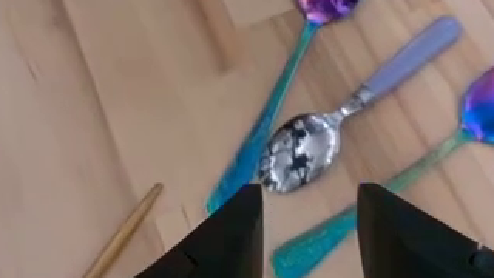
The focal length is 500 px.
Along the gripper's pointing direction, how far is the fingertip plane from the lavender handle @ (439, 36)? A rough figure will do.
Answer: ~22cm
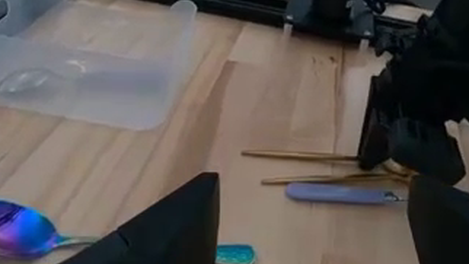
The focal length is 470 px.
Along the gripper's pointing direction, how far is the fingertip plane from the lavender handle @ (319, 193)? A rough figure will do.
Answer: ~26cm
